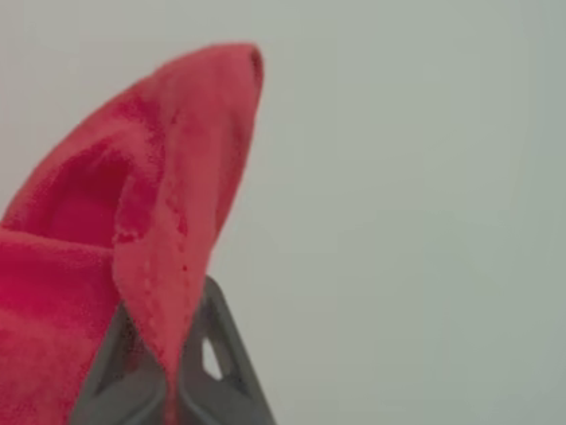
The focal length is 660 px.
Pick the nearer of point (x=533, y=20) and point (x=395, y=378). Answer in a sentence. Point (x=395, y=378) is nearer.
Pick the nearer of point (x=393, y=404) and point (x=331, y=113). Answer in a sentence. Point (x=393, y=404) is nearer.
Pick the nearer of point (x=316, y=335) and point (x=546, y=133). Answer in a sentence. Point (x=316, y=335) is nearer.
